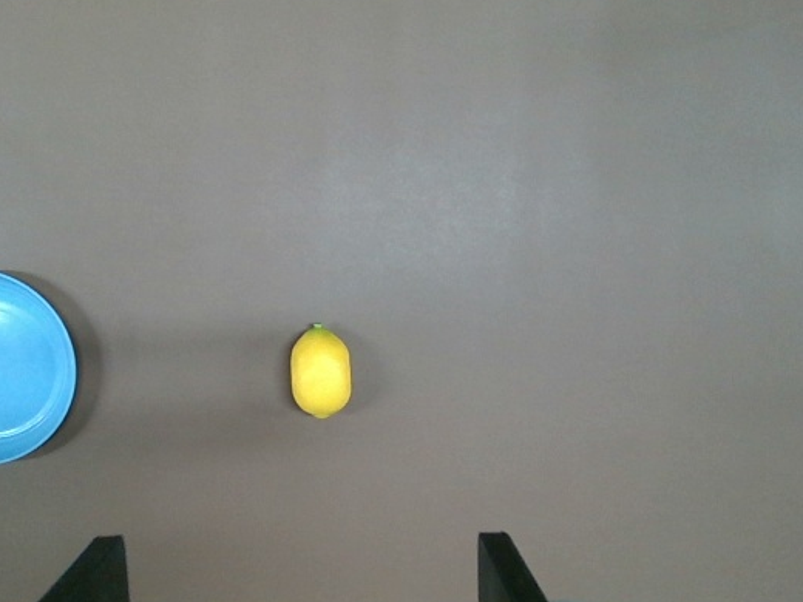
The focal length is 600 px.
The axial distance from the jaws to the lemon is 0.40 metres.
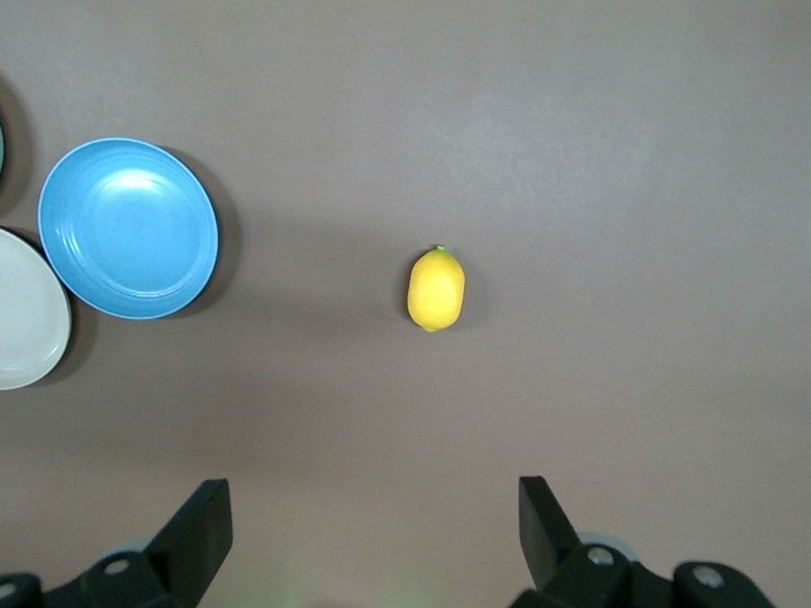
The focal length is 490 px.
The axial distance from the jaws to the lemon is 0.35 metres.
